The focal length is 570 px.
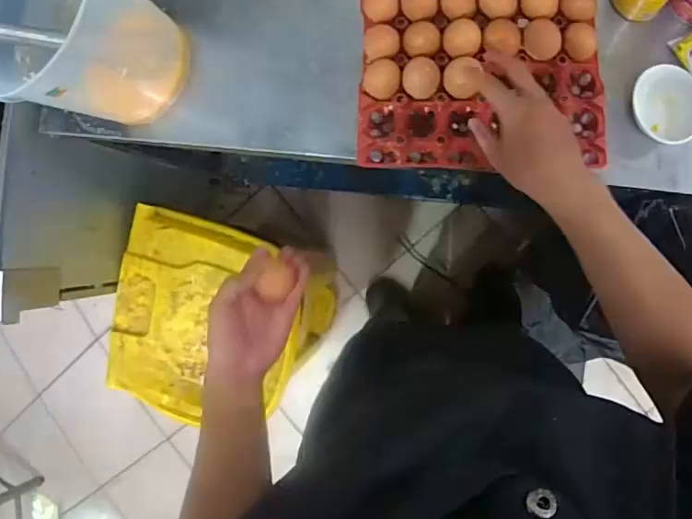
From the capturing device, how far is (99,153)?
0.986 meters

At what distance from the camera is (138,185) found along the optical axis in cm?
112.9

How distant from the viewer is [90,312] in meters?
1.728

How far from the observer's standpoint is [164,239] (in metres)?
1.074

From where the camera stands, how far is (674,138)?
60.2cm

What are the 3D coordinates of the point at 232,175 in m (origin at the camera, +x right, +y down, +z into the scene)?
(-0.319, -0.234, 1.561)

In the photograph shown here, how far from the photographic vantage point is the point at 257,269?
0.590 metres

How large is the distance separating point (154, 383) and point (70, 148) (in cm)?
49.4

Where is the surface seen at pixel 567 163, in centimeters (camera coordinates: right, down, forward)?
(19.7, -8.1, 46.9)

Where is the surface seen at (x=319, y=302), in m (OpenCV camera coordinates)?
(-0.072, 0.115, 1.528)

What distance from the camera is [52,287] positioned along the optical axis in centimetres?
91.3

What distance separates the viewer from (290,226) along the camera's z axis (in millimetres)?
1482

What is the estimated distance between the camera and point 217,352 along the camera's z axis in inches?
22.33
